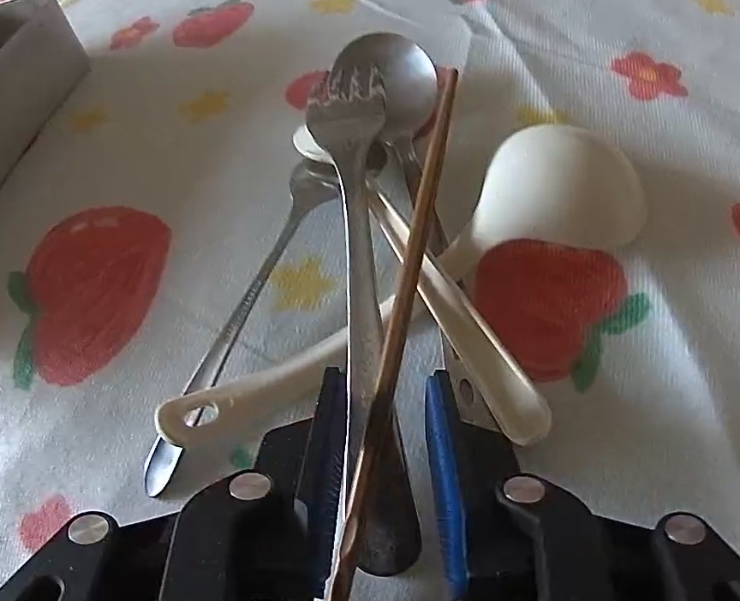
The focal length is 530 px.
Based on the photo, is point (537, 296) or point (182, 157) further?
point (182, 157)

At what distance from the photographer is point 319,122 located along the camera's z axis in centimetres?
16.4

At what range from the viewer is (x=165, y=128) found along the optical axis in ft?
0.72

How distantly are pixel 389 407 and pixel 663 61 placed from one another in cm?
19.6

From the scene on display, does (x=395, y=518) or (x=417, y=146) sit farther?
(x=417, y=146)

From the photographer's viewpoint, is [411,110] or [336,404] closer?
[336,404]

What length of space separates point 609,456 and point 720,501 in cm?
3.7

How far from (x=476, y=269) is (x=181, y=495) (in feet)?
0.37

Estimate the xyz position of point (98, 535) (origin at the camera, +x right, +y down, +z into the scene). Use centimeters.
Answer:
(-4.2, 3.7, 6.8)

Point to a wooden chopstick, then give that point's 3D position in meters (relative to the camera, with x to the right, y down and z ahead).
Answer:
(389, 357), at (0.005, 0.014, 0.132)

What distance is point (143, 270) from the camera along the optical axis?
181 mm

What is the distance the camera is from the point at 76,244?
19.3cm

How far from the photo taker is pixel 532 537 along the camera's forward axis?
0.07 m

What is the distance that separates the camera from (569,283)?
152mm

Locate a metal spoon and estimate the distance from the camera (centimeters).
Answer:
(409, 84), 18.2 centimeters

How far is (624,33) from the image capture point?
207 millimetres

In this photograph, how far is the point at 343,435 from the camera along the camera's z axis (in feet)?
0.33

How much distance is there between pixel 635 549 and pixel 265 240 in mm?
146

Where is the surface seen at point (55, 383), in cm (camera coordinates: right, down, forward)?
(-11.2, 3.2, 16.3)
